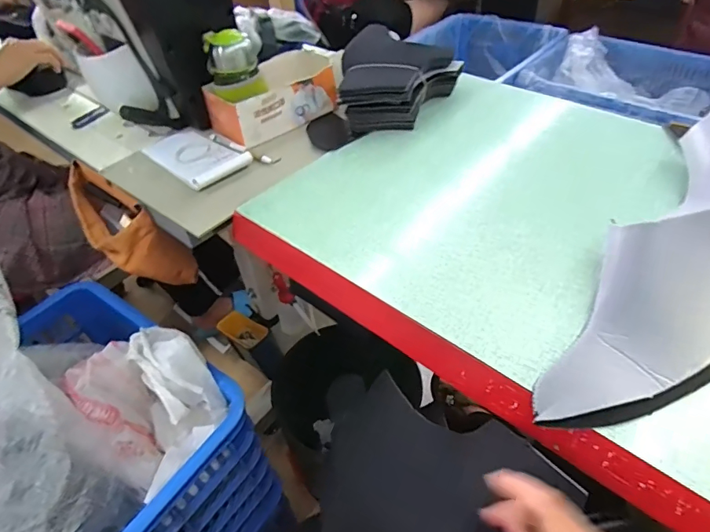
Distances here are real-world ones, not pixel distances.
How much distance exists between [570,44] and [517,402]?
3.770ft

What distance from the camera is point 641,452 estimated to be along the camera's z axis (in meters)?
0.334

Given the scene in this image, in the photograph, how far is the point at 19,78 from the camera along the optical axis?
80.1cm

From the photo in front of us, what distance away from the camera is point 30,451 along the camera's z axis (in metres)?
0.457

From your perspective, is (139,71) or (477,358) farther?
(139,71)

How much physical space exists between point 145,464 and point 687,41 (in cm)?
159.2

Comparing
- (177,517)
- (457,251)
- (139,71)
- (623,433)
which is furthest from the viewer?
(139,71)

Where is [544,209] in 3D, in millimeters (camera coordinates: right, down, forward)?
(228, -68, 539)

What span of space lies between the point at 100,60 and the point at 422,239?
52.2 centimetres

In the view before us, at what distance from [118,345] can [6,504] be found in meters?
0.211

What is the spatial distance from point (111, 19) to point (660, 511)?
841 mm

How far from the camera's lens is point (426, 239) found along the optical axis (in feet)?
1.677

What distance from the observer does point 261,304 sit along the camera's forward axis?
885 millimetres

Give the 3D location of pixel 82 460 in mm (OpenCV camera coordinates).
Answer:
(-291, 209, 480)

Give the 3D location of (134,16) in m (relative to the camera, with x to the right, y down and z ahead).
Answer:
(-0.297, -0.336, 0.606)

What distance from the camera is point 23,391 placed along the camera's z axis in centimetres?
46.7

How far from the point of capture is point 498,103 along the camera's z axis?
0.708 metres

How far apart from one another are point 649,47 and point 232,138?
1.228 metres

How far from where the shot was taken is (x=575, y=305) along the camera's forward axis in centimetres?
43.2

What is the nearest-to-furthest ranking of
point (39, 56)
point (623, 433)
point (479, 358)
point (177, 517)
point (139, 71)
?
point (623, 433) < point (479, 358) < point (177, 517) < point (139, 71) < point (39, 56)

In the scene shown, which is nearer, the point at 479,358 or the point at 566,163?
the point at 479,358

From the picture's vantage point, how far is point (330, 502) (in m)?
0.432

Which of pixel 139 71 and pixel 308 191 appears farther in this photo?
pixel 139 71
